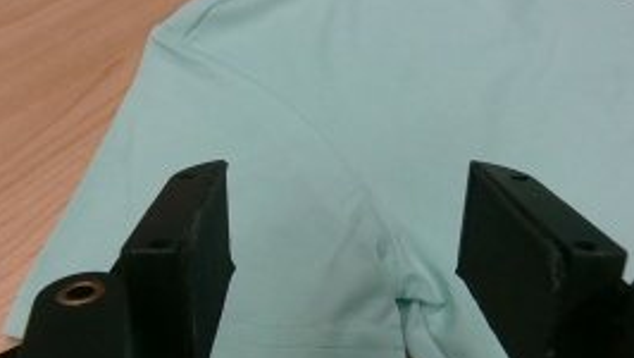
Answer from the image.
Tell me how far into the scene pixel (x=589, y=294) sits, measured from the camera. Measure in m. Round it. 0.08 meters.
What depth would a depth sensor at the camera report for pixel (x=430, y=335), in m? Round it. 0.16 meters.
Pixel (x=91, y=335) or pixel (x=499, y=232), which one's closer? Pixel (x=91, y=335).
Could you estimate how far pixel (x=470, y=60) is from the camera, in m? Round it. 0.23 meters.
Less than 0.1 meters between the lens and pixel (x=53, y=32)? No.
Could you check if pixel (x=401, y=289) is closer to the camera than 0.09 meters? No.
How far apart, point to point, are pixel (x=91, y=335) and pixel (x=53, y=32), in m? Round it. 0.21 meters.
